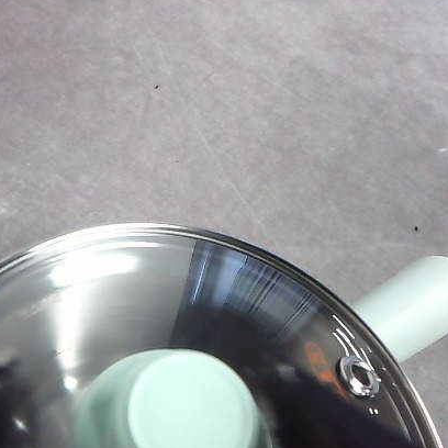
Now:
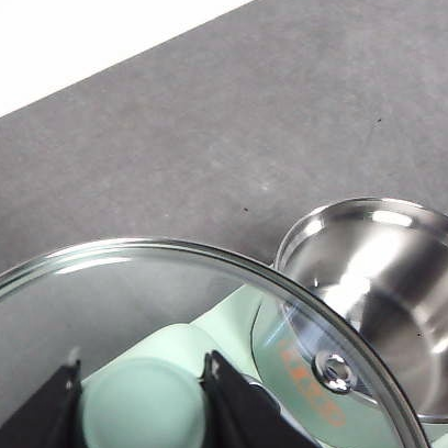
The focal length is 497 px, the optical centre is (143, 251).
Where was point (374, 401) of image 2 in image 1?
moved
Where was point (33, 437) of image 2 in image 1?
on the gripper
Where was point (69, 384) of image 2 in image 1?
on the gripper
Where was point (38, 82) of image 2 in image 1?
out of view
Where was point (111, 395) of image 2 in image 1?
moved
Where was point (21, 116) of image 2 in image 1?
out of view
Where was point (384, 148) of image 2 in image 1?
[167, 124]
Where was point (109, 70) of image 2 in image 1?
out of view
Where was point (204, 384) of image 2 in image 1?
on the gripper
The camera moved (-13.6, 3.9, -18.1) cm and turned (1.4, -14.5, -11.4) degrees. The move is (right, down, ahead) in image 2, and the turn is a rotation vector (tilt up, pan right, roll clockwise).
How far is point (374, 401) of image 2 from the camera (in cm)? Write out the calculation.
Same point in image 1: it moved, so can't triangulate
Depth ≈ 14.6 cm
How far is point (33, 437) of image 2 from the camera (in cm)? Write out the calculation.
Same point in image 1: it moves with the camera, so can't triangulate
Depth ≈ 8.5 cm
